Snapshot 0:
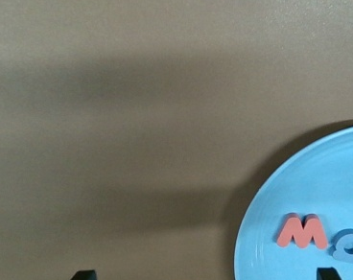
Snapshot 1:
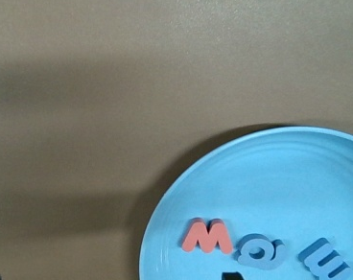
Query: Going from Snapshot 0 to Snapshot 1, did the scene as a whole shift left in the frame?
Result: yes
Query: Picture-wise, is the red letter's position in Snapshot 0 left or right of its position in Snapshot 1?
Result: right
